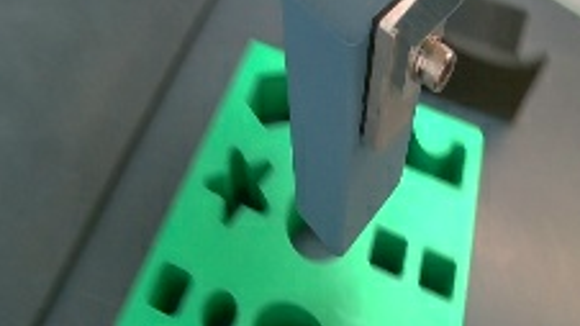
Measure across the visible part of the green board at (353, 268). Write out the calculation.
Actual size ≈ 23.0 cm
Edge pixels: (180, 186), (463, 321)
Size in the image = √((463 - 180)² + (321 - 186)²) = 314 px
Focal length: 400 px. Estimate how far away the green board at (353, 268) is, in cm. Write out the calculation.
Distance = focal length · actual size / size in the image = 400 · 23.0 / 314 = 29.3 cm
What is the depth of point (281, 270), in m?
0.30
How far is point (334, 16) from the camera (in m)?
0.12
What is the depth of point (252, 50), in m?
0.40
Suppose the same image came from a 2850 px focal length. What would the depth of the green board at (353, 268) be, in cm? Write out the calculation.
Distance = focal length · actual size / size in the image = 2850 · 23.0 / 314 = 208.8 cm
